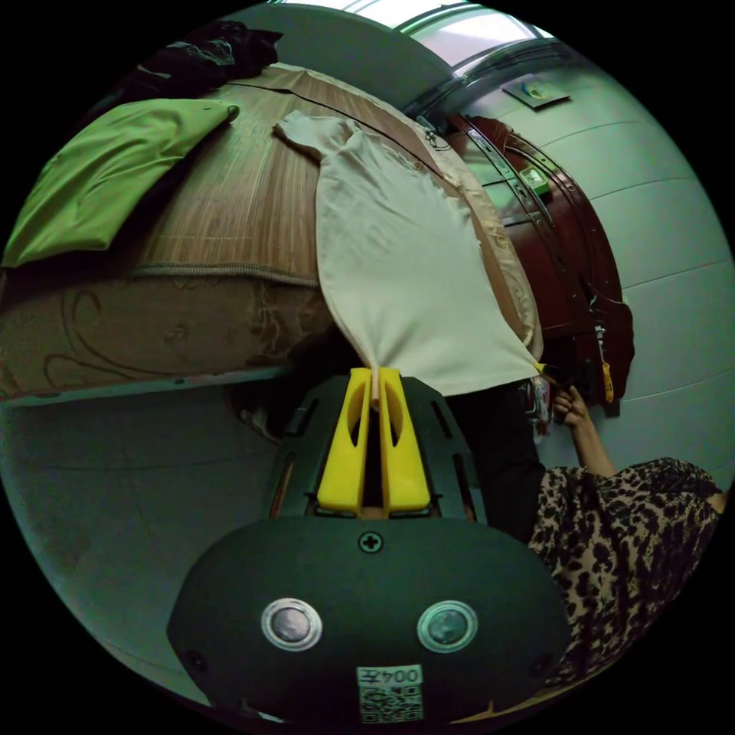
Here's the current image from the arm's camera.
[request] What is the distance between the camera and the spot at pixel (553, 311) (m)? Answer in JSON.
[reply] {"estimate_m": 1.86}
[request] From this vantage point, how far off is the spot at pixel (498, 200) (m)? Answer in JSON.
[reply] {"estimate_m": 1.85}
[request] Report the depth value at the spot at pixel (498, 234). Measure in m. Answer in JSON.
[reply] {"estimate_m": 1.84}
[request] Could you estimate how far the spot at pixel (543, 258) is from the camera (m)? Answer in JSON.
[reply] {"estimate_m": 1.78}
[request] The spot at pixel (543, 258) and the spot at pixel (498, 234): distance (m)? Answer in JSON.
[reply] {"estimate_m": 0.62}
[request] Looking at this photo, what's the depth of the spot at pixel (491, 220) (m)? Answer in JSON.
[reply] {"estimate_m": 1.84}
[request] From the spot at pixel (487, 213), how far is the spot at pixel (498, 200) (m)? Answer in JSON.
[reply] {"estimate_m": 0.38}
